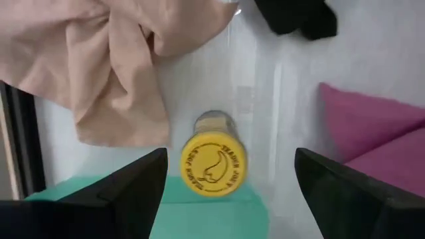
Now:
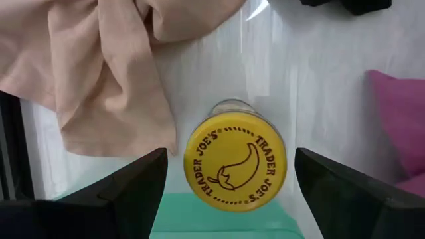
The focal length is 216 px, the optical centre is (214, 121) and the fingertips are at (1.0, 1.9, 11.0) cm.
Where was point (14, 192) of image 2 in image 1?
[31, 176]
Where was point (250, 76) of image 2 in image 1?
[232, 89]
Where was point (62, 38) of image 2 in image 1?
[78, 49]
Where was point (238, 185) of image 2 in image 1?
[218, 178]
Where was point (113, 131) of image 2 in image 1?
[117, 126]
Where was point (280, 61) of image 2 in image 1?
[255, 75]
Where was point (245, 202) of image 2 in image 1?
[225, 189]
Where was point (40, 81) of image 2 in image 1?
[53, 83]
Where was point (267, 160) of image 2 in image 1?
[232, 158]
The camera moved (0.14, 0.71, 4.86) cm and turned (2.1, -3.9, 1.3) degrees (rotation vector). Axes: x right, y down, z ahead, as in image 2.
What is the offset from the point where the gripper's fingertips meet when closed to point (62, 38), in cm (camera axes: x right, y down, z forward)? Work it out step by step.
In image 1: (78, 49)
Lens distortion: small
Without the rotation = (78, 49) rotated by (-2.1, 3.9, -1.3) degrees = (98, 63)
Parallax in x = 98 - 62 = 36 px
Pixels from centre = 98 - 214 = -116 px
Depth = (focal length * move right - pixels from centre * move ahead) / parallax = (216 * 0.14 - (-116) * 4.86) / 36 = (30.24 - (-563.76)) / 36 = 594 / 36 = 16.5 cm
Right of the camera ≈ -11.8 cm
Down from the camera ≈ -6.5 cm
Offset = (right, down, depth) - fingertips = (-11.8, -6.5, 16.5) - (1.0, 1.9, 11.0) = (-12.8, -8.4, 5.5) cm
Between the fingers? no
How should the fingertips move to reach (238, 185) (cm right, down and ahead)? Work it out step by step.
In image 1: (218, 178)
Lens distortion: small
Without the rotation = (218, 178) rotated by (-2.1, 3.9, -1.3) degrees = (234, 187)
Parallax in x = 234 - 238 = -4 px, too small to triangulate
Depth by eye ≈ 9.8 cm
Right of the camera = (x - centre x) * depth / focal length = (238 - 214) * 9.8 / 216 = 1.1 cm
Down from the camera = (y - centre y) * depth / focal length = (185 - 121) * 9.8 / 216 = 2.9 cm
Offset = (right, down, depth) - fingertips = (1.1, 2.9, 9.8) - (1.0, 1.9, 11.0) = (0.1, 1.0, -1.2) cm
Between the fingers? yes
